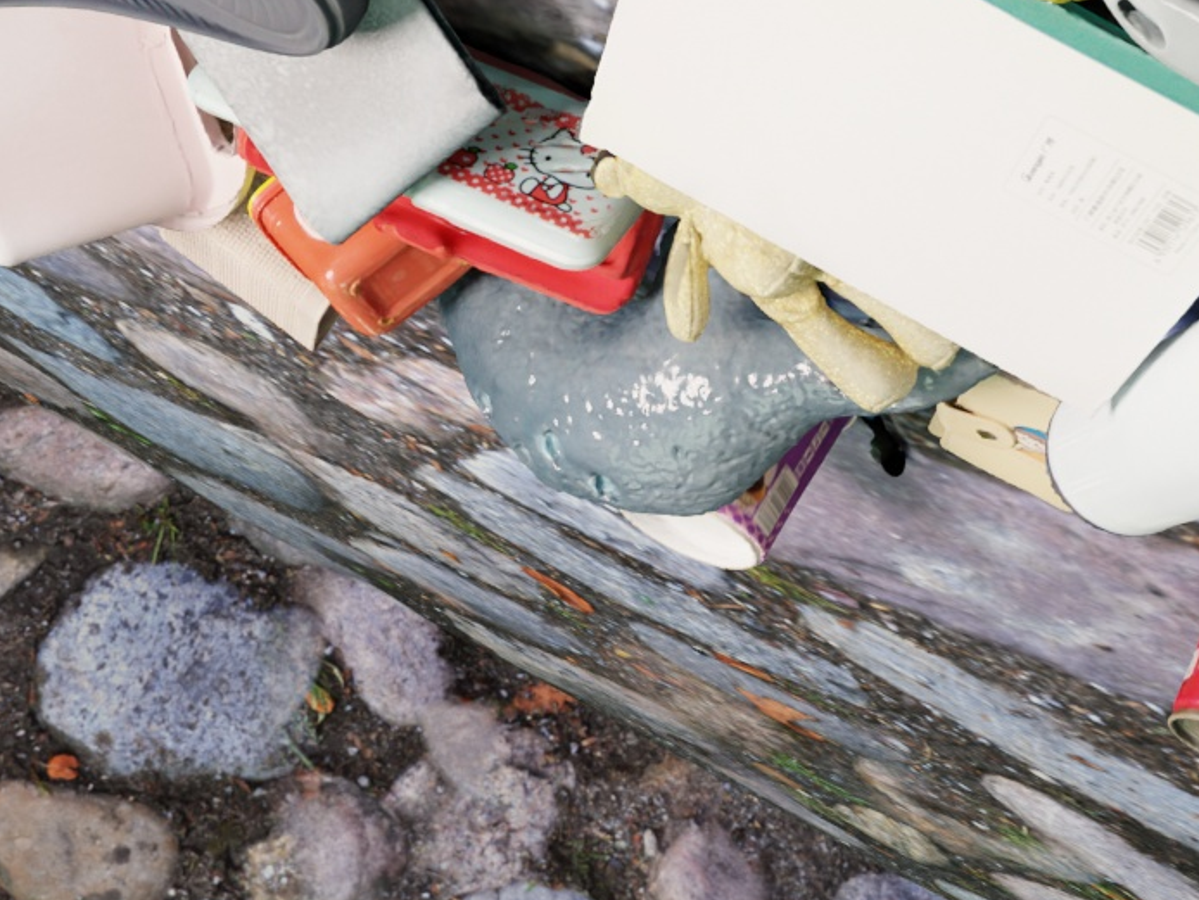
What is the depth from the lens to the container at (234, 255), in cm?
88.1
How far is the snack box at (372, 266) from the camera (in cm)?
76.6
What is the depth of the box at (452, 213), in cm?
66.6
